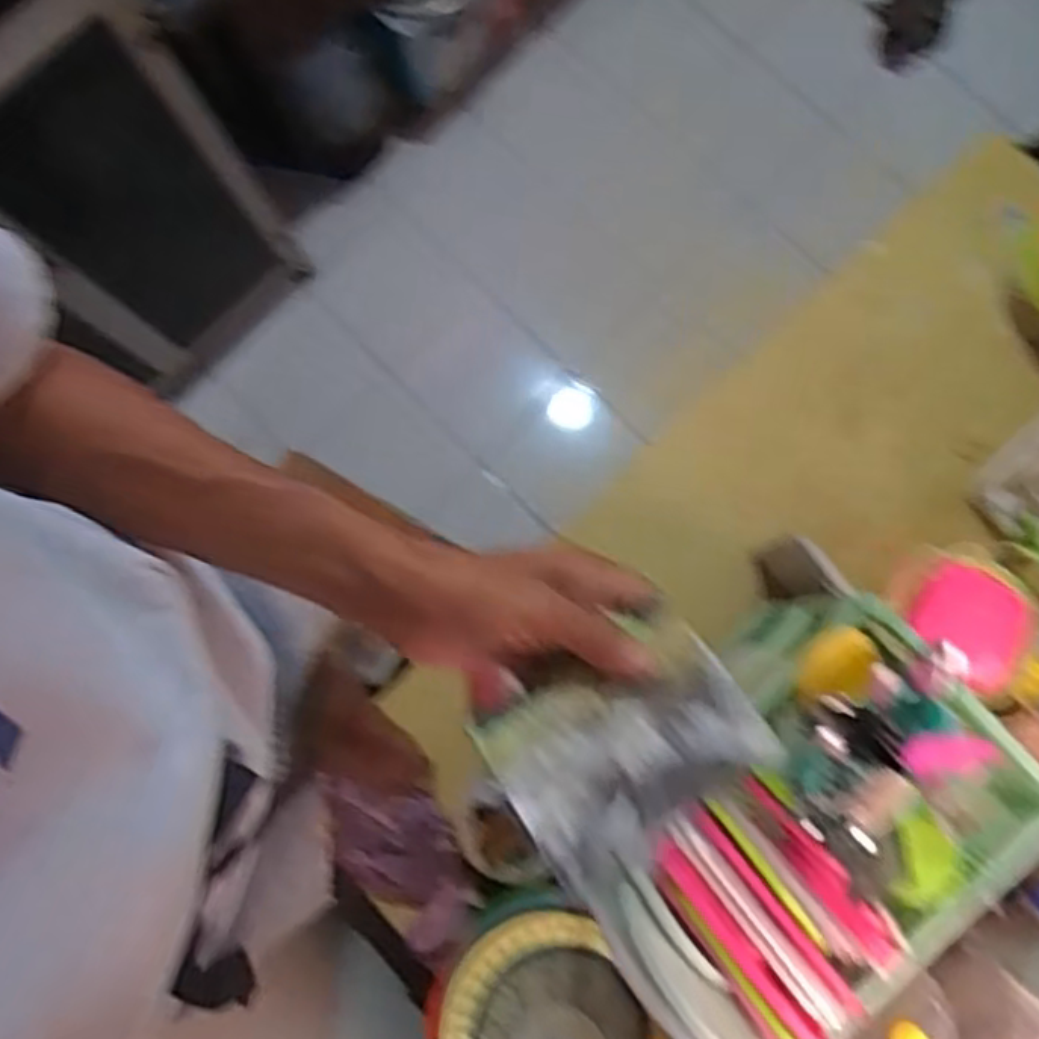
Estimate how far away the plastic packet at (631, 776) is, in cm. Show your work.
Endpoints: (477, 864), (729, 671)
True span ≈ 14.9 cm
Span in the image = √((729 - 477)² + (864 - 671)²) = 317 px
Focal length ≈ 960 px
Distance from the camera = focal length × true span / span in the image = 960 × 14.9 / 317 = 45.1 cm
